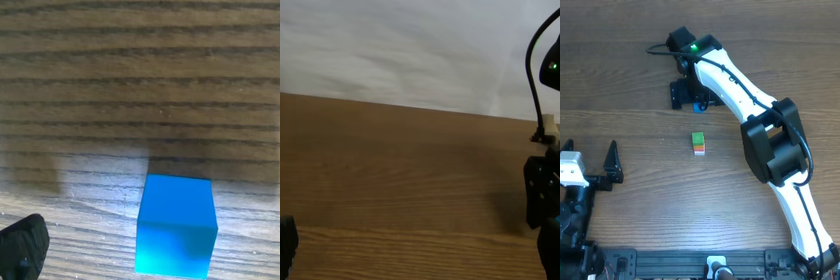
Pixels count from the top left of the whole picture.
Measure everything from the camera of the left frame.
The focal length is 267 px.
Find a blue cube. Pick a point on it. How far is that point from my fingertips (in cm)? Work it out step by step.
Where the fingertips would meet: at (169, 230), depth ~ 9.9 cm
Blue cube: at (176, 226), depth ~ 8.5 cm
Forward = object depth - fingertip depth = 8.5 - 9.9 = -1.4 cm
Right of the fingertips ~ 0.2 cm
Down from the fingertips ~ -0.6 cm
Straight-line distance = sqrt(forward**2 + right**2 + down**2) = sqrt((-1.4)**2 + 0.2**2 + (-0.6)**2) = 1.5 cm
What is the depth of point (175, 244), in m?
0.09
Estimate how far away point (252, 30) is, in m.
0.08
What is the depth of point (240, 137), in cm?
9.9
